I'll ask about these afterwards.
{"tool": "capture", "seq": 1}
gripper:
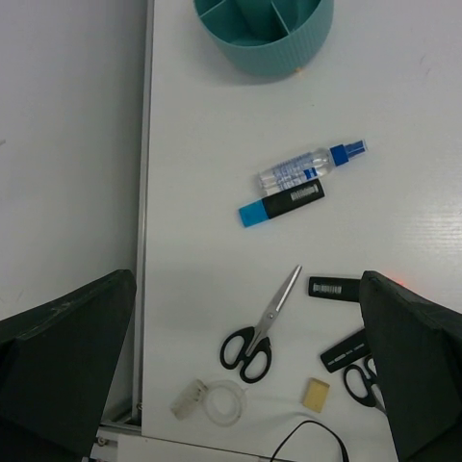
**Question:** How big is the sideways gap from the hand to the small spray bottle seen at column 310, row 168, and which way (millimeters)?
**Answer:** 64 mm to the right

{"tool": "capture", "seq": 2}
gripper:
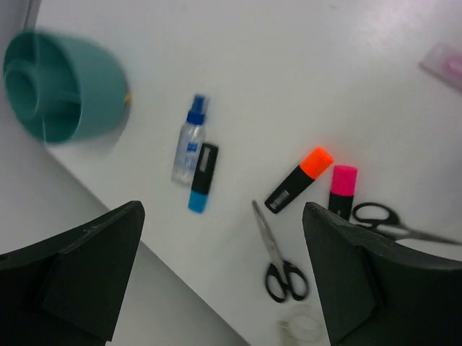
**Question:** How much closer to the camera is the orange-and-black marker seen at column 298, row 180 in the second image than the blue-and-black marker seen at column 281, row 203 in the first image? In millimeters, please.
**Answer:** 104 mm

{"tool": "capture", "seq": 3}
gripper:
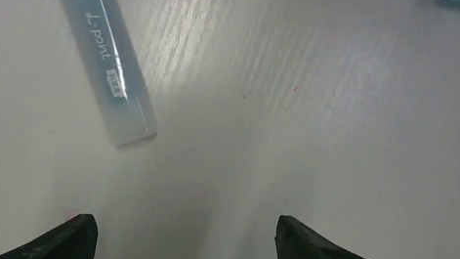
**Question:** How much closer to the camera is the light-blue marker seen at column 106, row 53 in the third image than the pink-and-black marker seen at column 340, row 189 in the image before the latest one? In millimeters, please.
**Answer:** 145 mm

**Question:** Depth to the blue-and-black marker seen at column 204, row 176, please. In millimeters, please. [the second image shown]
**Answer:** 397 mm

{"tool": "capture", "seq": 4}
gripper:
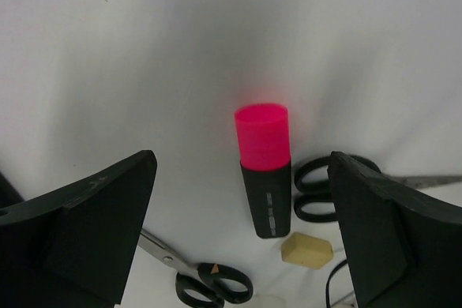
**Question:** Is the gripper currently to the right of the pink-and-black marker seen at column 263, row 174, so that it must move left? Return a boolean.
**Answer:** false

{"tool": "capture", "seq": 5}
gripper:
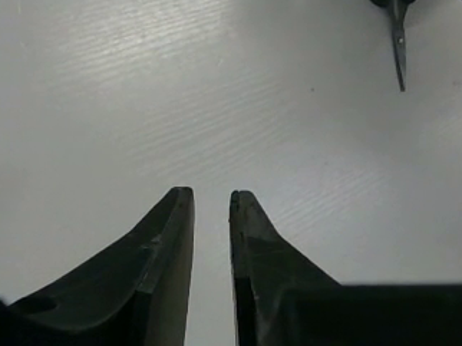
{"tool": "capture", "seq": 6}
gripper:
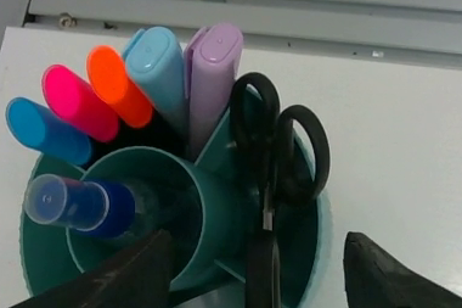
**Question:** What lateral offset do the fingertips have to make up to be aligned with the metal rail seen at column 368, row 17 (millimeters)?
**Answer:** 70 mm to the right

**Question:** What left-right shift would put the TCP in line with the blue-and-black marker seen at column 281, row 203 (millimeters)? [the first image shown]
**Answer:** 32 mm to the right

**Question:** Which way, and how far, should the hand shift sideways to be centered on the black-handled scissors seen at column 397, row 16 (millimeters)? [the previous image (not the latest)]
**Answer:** 129 mm to the right

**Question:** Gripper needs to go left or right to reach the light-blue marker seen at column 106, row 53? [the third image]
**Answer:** left

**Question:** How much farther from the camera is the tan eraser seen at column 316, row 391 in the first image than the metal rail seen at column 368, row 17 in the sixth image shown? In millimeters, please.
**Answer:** 114 mm

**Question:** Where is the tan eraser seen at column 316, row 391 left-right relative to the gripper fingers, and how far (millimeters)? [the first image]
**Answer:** 72 mm to the right

